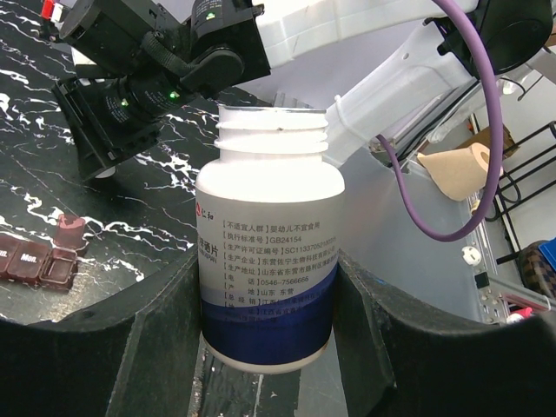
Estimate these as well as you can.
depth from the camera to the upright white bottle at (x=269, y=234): Around 9.8 centimetres.
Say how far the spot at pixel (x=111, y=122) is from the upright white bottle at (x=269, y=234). Around 33.1 centimetres.
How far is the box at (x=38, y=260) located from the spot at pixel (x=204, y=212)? Around 35.1 centimetres.
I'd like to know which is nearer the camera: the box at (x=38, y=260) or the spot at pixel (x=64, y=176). The box at (x=38, y=260).
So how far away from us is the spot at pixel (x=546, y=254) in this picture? Around 104.5 centimetres.
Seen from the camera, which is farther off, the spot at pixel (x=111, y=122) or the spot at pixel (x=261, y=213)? The spot at pixel (x=111, y=122).
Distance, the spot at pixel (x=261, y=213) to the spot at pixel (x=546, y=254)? Around 128.6 centimetres.
